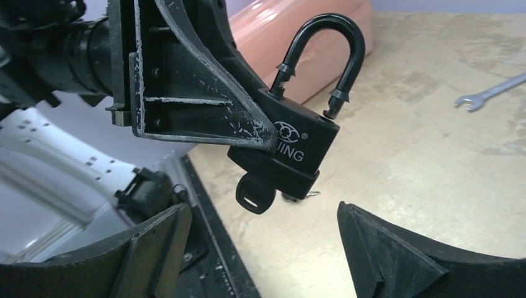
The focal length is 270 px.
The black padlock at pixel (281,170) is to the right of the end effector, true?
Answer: yes
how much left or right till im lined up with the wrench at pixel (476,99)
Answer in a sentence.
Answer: The horizontal offset in the image from the tool tip to the wrench at pixel (476,99) is 33.4cm right.
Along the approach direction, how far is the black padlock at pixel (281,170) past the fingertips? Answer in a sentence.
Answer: In the gripper's forward direction, the gap from the tips to the black padlock at pixel (281,170) measures 1.8cm.
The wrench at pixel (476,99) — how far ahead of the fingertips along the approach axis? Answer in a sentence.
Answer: In the pointing direction, the distance still to close between the jaws and the wrench at pixel (476,99) is 27.0cm.
